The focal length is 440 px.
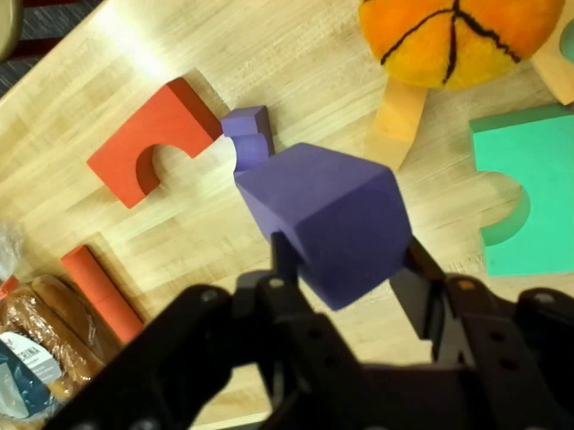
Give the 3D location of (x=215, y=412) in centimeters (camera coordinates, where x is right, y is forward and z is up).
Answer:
(-11.8, 71.9, -32.6)

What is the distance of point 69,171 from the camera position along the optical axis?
56.6 centimetres

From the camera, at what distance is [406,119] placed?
1.257ft

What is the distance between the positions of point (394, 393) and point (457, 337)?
2.7 cm

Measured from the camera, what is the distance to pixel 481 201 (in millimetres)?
448

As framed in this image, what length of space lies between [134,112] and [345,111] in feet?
0.79

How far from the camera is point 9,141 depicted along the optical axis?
0.57 meters

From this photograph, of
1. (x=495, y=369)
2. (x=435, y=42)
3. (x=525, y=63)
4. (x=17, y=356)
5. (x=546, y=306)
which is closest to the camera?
(x=495, y=369)

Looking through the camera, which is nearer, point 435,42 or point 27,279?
point 435,42

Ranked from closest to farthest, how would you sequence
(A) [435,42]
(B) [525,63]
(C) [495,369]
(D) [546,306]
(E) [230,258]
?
1. (C) [495,369]
2. (D) [546,306]
3. (A) [435,42]
4. (B) [525,63]
5. (E) [230,258]

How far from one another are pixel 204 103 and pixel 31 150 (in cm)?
26.6

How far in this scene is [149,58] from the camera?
0.46 m

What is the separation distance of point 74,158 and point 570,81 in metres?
0.54

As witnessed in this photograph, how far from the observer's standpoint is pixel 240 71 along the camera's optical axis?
1.467 ft

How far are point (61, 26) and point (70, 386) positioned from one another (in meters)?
1.28

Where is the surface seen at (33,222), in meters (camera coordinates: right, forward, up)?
(-0.371, 0.627, -0.011)

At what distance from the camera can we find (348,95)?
432 millimetres

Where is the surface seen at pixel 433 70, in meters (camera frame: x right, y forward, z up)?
(0.102, 0.313, 0.102)

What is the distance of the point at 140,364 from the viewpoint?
0.294 feet

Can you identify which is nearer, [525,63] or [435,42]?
[435,42]

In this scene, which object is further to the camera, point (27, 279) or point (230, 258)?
point (27, 279)

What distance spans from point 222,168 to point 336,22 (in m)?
0.20

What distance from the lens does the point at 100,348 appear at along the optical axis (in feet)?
2.22
